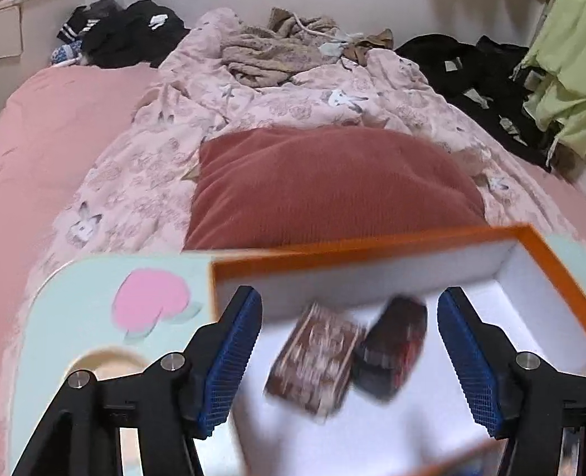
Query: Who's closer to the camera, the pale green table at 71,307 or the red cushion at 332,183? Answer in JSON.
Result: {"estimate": "pale green table"}
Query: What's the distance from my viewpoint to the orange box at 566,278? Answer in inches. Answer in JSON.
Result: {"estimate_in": 7.6}
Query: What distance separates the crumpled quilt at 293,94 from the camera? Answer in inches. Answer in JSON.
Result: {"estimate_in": 20.4}
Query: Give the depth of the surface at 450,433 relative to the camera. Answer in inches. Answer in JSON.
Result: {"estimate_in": 6.7}
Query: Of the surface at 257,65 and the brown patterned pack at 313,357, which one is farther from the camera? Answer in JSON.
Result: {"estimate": "surface at 257,65"}
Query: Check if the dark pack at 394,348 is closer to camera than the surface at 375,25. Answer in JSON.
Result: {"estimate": true}
